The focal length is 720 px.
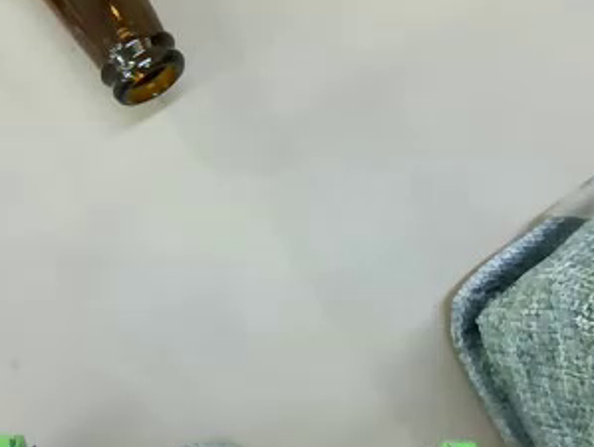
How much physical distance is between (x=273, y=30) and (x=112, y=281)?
10.6cm

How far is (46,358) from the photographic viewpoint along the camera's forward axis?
0.236m

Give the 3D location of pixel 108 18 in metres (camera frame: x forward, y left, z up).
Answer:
(0.219, 0.059, 0.066)

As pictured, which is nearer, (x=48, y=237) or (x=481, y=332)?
(x=481, y=332)

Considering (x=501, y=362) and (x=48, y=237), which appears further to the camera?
(x=48, y=237)

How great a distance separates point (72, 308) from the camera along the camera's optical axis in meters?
0.239

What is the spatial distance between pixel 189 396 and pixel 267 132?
9.4cm

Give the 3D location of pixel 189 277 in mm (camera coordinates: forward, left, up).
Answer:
(241, 36, -18)

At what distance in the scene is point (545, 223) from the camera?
0.241 m

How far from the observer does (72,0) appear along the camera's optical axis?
0.220m

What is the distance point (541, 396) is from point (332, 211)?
0.329 feet

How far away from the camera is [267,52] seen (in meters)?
0.254

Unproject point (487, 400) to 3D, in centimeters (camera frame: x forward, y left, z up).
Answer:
(23.1, -6.5, -5.8)

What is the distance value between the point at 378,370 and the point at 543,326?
0.083 metres

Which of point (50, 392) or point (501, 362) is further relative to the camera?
point (50, 392)

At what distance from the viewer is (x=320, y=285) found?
0.240 meters

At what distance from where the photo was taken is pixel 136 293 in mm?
240

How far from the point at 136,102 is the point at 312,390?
11.4cm

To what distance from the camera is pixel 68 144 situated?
24.8 centimetres

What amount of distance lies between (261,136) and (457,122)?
0.070 metres

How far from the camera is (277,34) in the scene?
255 mm
